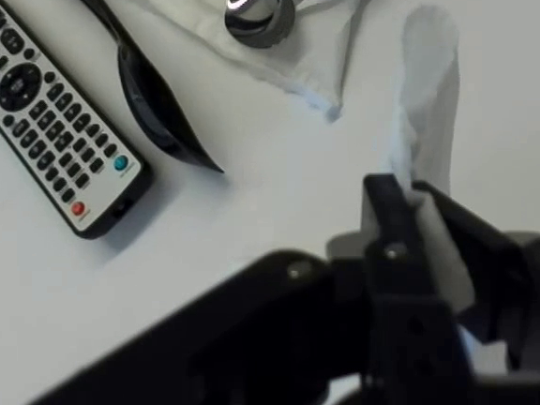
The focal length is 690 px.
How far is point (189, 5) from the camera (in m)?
0.39
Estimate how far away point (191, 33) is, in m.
0.39
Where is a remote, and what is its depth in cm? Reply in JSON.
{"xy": [86, 165], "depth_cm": 36.0}
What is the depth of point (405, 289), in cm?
11.2
